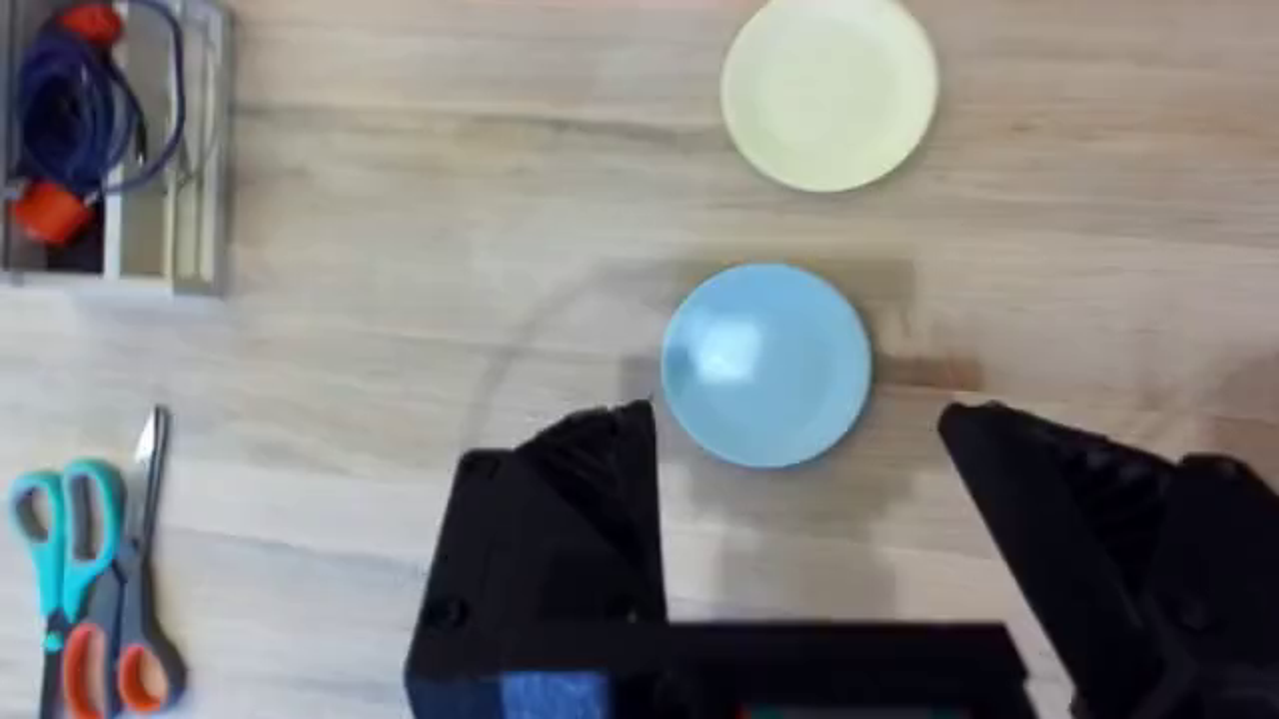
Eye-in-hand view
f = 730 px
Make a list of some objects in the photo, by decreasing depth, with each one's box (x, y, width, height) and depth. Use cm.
teal-handled scissors: [8, 459, 116, 260]; 46.8 cm
orange-handled scissors: [62, 407, 124, 312]; 46.8 cm
gray storage box: [0, 0, 232, 294]; 45.1 cm
dark blue cable: [16, 0, 170, 198]; 42.9 cm
light blue plate: [661, 264, 210, 203]; 41.3 cm
pale yellow plate: [721, 0, 218, 192]; 40.6 cm

